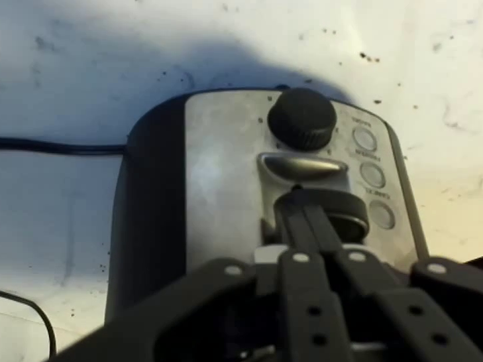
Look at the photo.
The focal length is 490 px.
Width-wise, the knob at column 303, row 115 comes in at 2.7 cm.
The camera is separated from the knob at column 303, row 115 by 20.0 cm.
